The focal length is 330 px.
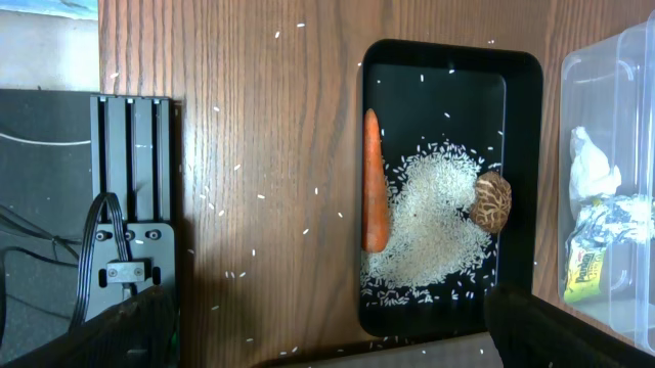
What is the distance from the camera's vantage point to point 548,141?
1.234 feet

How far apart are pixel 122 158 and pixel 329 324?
24.4 cm

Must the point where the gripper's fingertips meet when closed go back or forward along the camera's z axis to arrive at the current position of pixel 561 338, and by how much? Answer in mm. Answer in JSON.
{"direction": "back", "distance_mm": 29}

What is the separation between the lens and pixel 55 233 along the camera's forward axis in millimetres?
292

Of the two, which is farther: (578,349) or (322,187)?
(322,187)

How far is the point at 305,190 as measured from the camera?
0.32m

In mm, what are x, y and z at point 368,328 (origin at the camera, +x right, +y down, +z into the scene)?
(39, 146, 337)

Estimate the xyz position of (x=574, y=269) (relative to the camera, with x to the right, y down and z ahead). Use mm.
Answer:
(282, 98, 380)

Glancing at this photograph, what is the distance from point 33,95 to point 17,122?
28mm

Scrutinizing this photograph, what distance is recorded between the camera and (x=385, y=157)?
0.33m

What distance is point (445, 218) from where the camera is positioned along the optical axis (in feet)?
1.15

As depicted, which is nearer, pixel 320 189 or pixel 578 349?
pixel 578 349

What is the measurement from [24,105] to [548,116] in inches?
20.44

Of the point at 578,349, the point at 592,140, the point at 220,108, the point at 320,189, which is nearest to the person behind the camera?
the point at 578,349

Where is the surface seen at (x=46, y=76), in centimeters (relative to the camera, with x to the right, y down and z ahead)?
(-24.2, -9.3, 28.0)

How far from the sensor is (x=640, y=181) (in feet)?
1.13

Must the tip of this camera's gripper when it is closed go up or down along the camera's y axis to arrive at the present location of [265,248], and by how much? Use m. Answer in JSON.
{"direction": "down", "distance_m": 0.028}

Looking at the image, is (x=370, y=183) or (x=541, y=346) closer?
(x=541, y=346)

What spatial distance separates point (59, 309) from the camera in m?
0.26

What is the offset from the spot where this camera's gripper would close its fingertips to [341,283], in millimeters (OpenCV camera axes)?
(12, 67, 242)

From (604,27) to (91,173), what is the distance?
56.4 centimetres

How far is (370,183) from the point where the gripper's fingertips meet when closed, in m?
0.22

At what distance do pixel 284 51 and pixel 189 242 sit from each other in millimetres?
196

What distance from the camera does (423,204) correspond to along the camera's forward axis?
344mm

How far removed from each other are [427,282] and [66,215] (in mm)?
354

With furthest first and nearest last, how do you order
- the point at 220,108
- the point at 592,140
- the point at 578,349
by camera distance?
the point at 592,140 → the point at 220,108 → the point at 578,349

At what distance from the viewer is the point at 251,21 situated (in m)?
0.30
